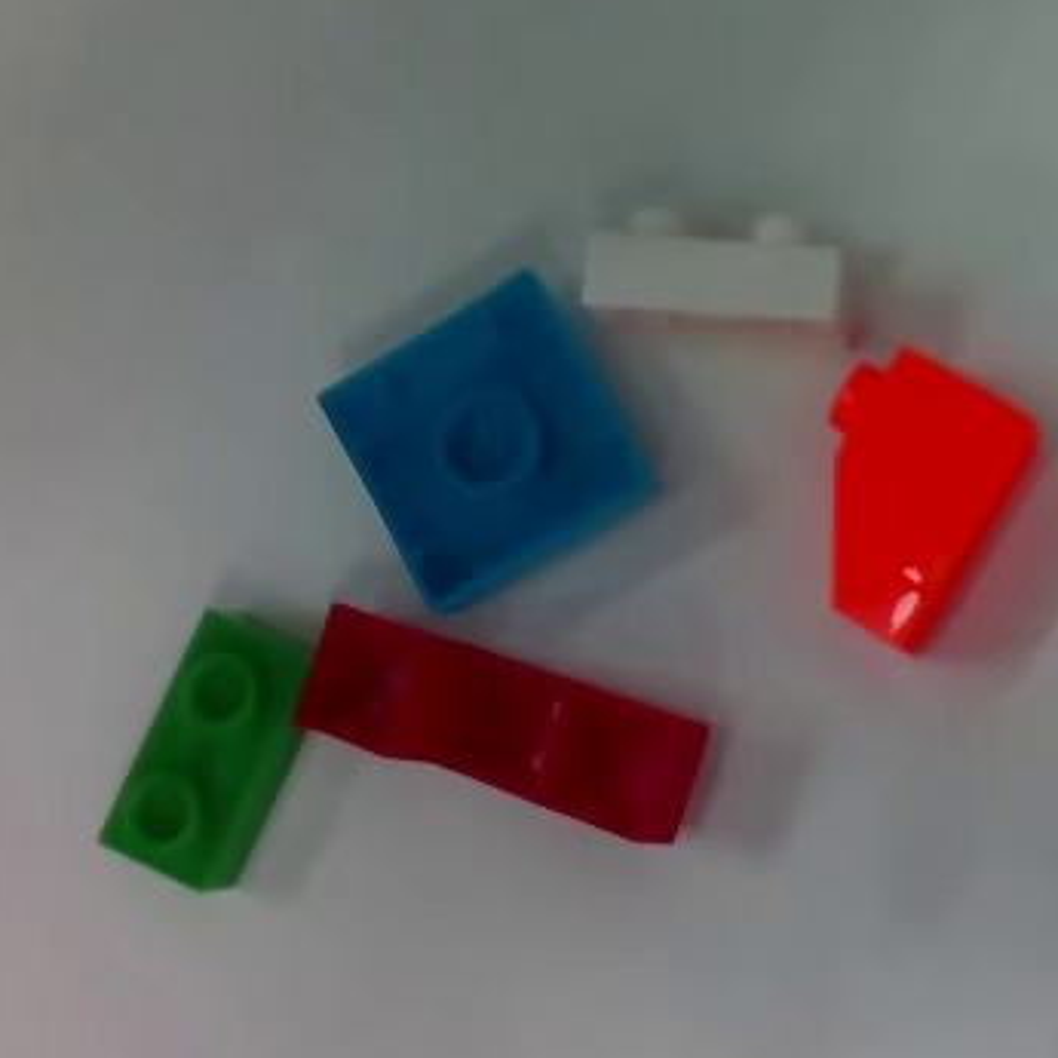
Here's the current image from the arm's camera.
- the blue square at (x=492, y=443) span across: 1.2 inches
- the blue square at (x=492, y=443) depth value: 9.1 inches
